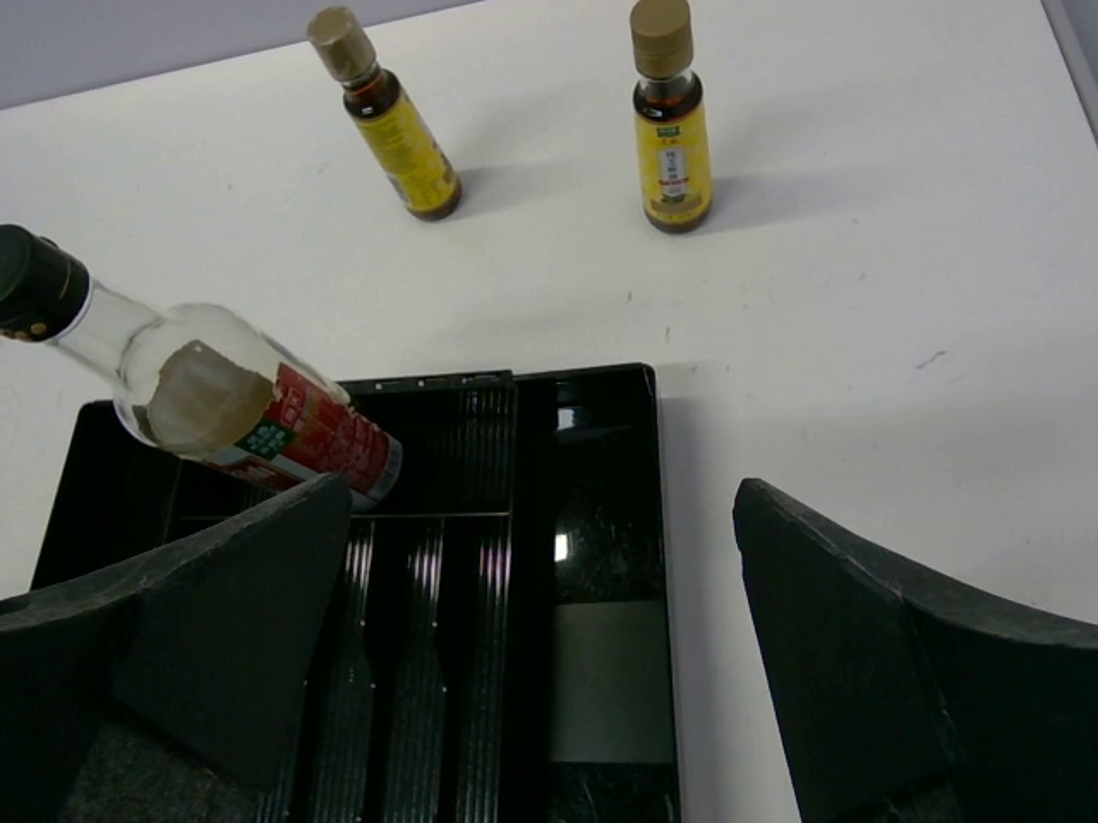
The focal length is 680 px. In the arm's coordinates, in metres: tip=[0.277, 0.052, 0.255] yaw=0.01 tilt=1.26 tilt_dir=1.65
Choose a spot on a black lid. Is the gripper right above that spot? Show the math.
Black lid: pixel (43, 282)
Spot straight below the gripper: (661, 600)
Gap right in the picture: about -0.152 m
Gap up in the picture: about 0.071 m
Picture right, in the arm's axes = (cos(yaw), sin(yaw)) = (cos(0.01), sin(0.01)) = (1.000, 0.010)
Picture up, in the arm's axes = (-sin(yaw), cos(yaw)) = (-0.010, 1.000)
Move = gap right * picture right + gap up * picture up = -0.152 * (1.000, 0.010) + 0.071 * (-0.010, 1.000) = (-0.153, 0.069) m
Target = tip + move = (0.277, 0.052) + (-0.153, 0.069) = (0.124, 0.121) m
Length of the move = sqrt((-0.153)^2 + 0.069^2) = 0.168 m
Lined up (within 0.02 m)? 0.168 >= 0.02, so no
